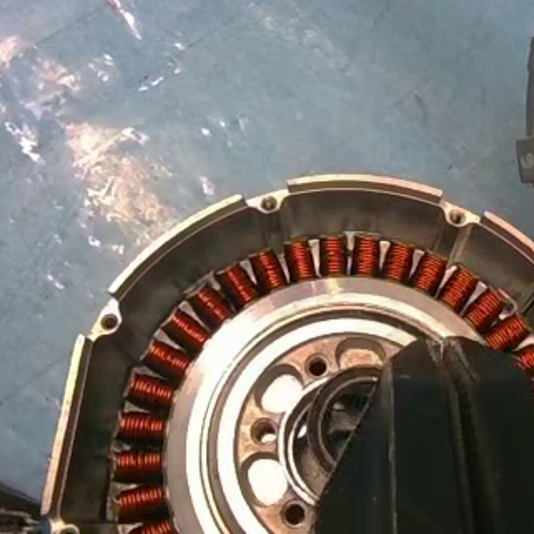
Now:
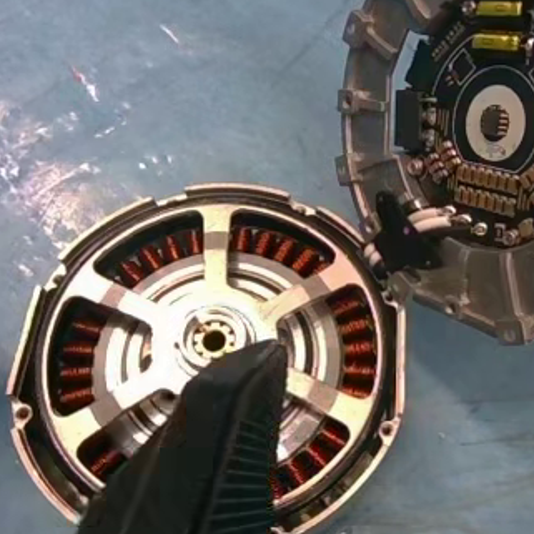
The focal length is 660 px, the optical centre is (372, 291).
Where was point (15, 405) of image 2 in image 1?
[56, 527]
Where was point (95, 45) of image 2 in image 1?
out of view
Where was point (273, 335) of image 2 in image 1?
hidden
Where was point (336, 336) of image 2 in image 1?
hidden
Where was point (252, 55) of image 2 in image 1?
out of view
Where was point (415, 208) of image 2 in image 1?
out of view
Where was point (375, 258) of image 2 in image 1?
out of view
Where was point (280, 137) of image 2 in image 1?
[391, 93]
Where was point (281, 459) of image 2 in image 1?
out of view
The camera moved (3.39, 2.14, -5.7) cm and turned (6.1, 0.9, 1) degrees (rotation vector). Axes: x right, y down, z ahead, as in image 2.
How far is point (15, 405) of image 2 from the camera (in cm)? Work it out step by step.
In image 1: (56, 527)
Lens distortion: too large to triangulate
Estimated depth ≈ 15.4 cm
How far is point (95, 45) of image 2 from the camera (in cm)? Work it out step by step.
In image 1: out of view, so can't triangulate
Estimated depth ≈ 24.2 cm
